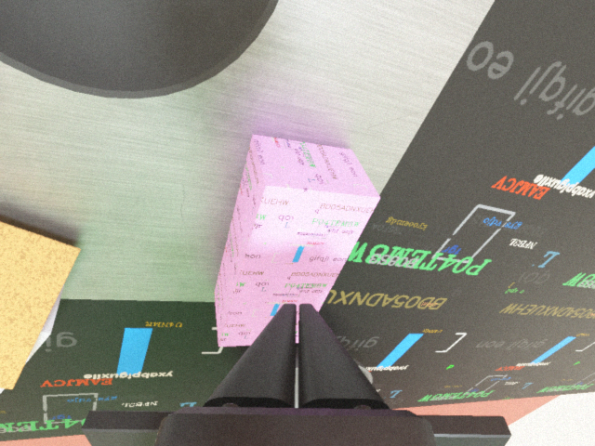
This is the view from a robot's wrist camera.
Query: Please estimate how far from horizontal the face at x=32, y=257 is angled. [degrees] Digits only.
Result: 46
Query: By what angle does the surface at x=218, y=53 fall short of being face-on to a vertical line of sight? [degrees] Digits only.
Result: 75
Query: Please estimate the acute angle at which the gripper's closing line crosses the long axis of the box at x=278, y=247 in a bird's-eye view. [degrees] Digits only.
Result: 73
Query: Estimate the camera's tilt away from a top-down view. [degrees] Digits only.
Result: 45
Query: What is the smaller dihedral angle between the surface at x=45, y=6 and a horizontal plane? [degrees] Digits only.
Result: 42
